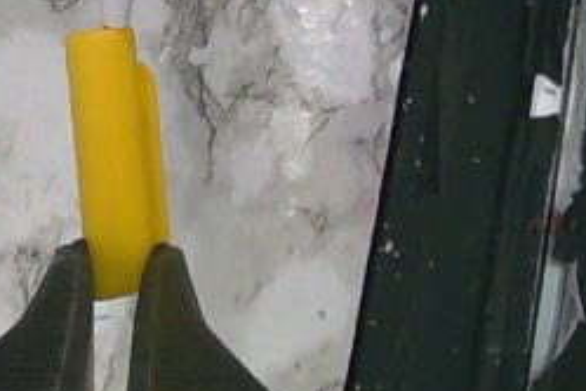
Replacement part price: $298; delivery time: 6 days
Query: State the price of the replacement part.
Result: $298
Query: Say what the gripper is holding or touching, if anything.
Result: A yellow cylindrical object with a clip, like a pen cap
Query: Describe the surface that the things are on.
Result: The surface is white and grey with a marbled pattern of dark veins.
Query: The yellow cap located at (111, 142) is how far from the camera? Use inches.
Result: 5.5
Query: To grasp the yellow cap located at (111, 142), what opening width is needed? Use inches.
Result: 0.5
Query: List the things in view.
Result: In view are a yellow pen-like cap with a white part, two dark gripper fingers, a large dark panel-like object and a marbled surface.
